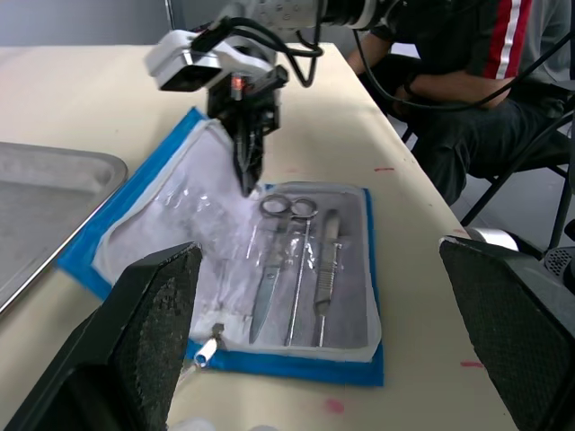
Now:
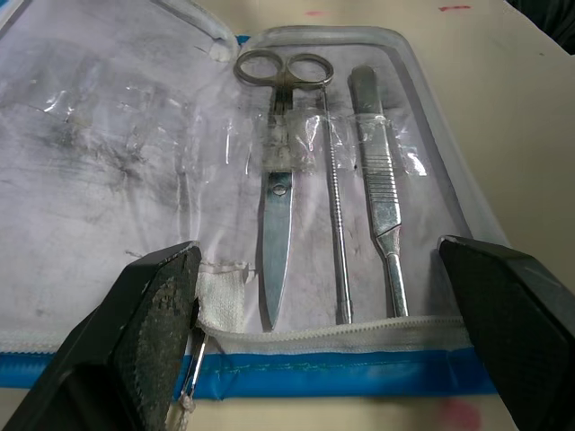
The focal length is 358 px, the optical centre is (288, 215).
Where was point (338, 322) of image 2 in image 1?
[284, 344]
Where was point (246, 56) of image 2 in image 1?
[268, 197]
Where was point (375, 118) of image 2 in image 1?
[332, 241]
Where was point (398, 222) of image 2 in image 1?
[329, 298]
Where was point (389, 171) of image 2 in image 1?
[332, 271]
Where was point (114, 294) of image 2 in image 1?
on the gripper
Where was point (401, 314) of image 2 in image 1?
[317, 343]
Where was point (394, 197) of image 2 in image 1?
[331, 285]
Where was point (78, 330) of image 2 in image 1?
on the gripper
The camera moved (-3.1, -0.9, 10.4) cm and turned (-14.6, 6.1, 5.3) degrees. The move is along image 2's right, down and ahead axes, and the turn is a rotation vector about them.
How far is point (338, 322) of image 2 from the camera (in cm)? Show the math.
Match in image 1: (284, 344)
Lens distortion: small
Corrected for the turn = (284, 344) rotated by (14.6, -6.1, -5.3) degrees = (254, 250)
Shift in x = 254 - 338 = -84 px
Pixels from centre = 254 - 288 = -34 px
Depth = (focal length × move right - pixels from centre × move ahead) / shift = (358 × (-3.1) - (-34) × 10.4) / (-84) = (-1109.8 - (-353.6)) / (-84) = -756.2 / (-84) = 9.0 cm
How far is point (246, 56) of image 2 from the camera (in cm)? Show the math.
Match in image 1: (268, 197)
Lens distortion: small
Corrected for the turn = (268, 197) rotated by (14.6, -6.1, -5.3) degrees = (221, 105)
Shift in y = 105 - 56 = 49 px
Pixels from centre = 105 - 215 = -110 px
Depth = (focal length × move down - pixels from centre × move ahead) / shift = (358 × (-0.9) - (-110) × 10.4) / 49 = (-322.2 - (-1144)) / 49 = 821.8 / 49 = 16.8 cm
